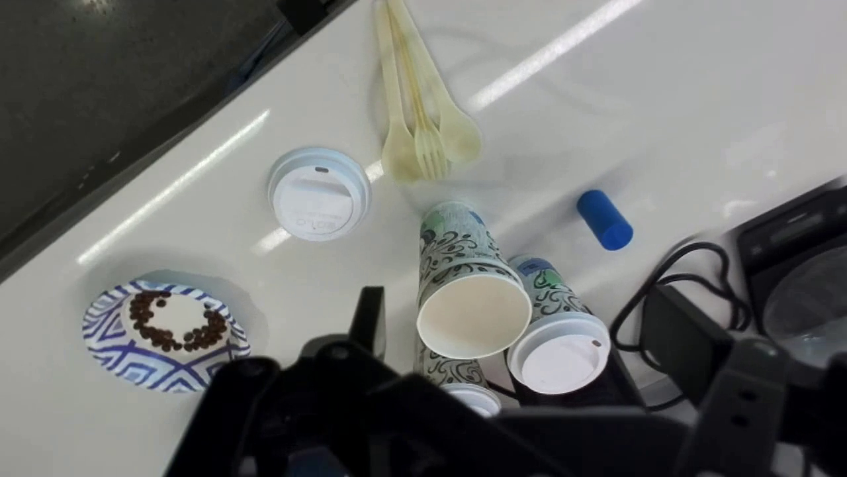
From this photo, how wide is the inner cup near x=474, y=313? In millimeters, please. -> 83 mm.
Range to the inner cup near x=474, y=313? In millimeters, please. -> 358 mm.
